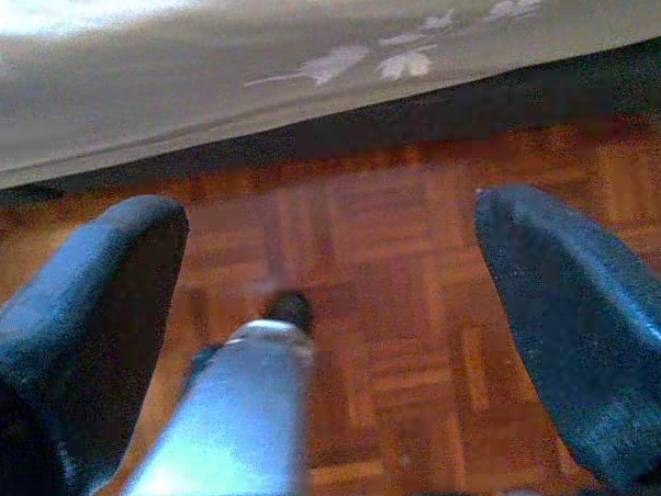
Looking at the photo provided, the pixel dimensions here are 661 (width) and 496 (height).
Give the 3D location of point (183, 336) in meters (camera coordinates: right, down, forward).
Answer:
(-0.226, 0.137, 0.691)

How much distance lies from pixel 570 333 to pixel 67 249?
79mm

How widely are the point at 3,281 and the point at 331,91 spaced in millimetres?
596

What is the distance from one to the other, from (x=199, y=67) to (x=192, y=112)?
0.276 feet

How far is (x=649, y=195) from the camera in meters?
0.69

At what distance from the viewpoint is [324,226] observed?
68.1cm

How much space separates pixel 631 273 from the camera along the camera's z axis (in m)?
0.06

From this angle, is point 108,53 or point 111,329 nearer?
point 111,329

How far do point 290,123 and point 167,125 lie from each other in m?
0.13

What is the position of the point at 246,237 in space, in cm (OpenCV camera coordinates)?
(-12.8, -1.5, 68.0)

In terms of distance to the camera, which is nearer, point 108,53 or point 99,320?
point 99,320

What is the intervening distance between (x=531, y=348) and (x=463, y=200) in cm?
62.8

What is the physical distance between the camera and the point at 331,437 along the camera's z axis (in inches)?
27.58

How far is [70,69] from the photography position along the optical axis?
1.007 feet

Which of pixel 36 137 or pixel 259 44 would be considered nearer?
pixel 259 44

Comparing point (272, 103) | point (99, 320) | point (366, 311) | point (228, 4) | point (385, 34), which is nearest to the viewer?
point (99, 320)

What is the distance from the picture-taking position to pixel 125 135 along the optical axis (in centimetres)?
42.8

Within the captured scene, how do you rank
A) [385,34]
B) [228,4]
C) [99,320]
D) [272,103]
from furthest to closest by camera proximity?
1. [272,103]
2. [385,34]
3. [228,4]
4. [99,320]

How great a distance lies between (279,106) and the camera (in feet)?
1.42

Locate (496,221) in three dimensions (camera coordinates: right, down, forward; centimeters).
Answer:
(3.5, -0.6, 9.3)

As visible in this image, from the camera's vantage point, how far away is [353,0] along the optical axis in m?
0.29

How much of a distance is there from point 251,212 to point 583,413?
63.5cm

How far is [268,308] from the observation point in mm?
680
